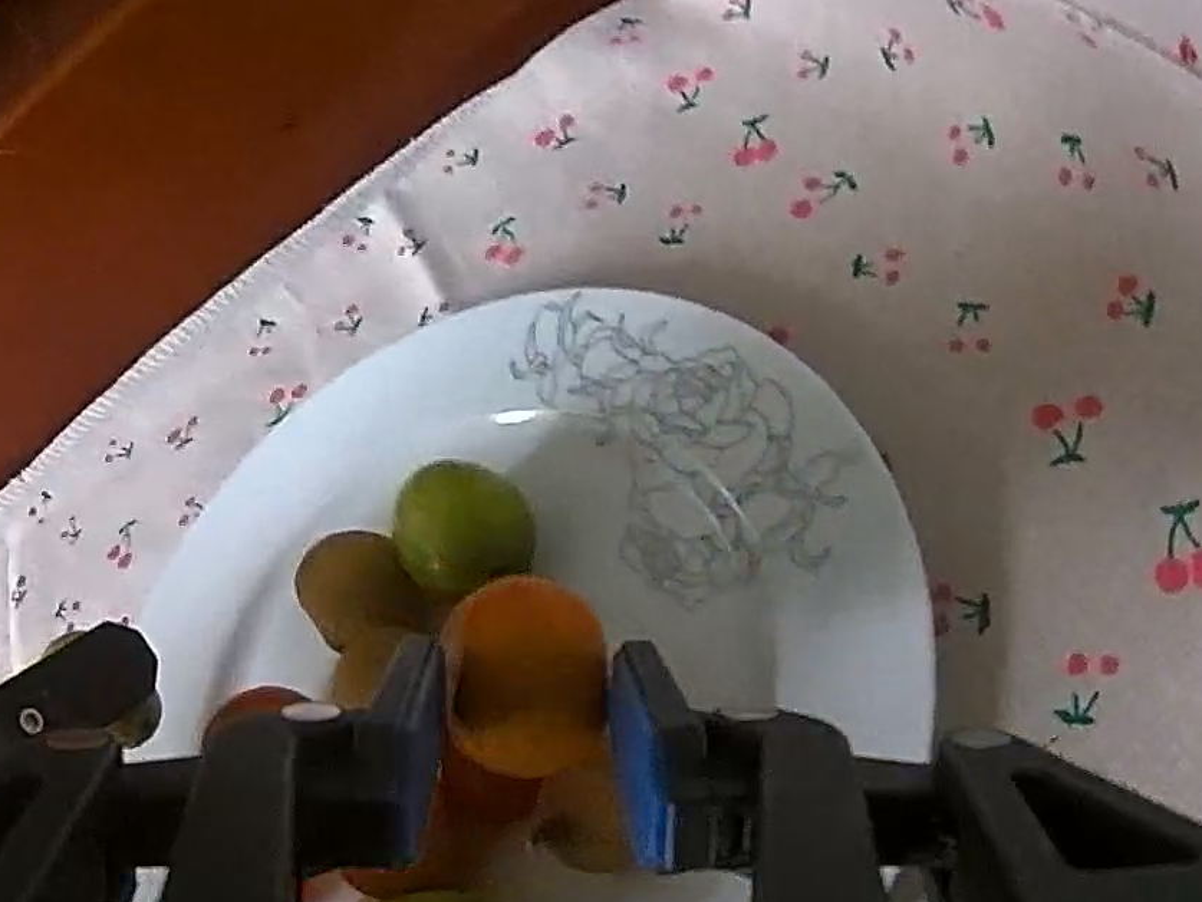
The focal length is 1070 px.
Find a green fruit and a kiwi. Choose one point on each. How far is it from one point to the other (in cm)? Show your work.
Green fruit: pixel (463, 520), depth ≈ 22.2 cm
Kiwi: pixel (361, 589), depth ≈ 23.2 cm
Offset across the image ≈ 2.8 cm
Depth offset = 23.2 - 22.2 = 1.0 cm
Total distance = sqrt(offset across the image^2 + depth offset^2) = sqrt(2.8^2 + 1.0^2) = 3.0 cm
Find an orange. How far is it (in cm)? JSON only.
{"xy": [524, 671], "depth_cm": 13.8}
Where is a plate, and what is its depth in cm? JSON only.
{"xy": [804, 641], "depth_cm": 18.8}
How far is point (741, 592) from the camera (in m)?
0.20
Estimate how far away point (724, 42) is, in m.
0.30
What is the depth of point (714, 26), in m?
0.30
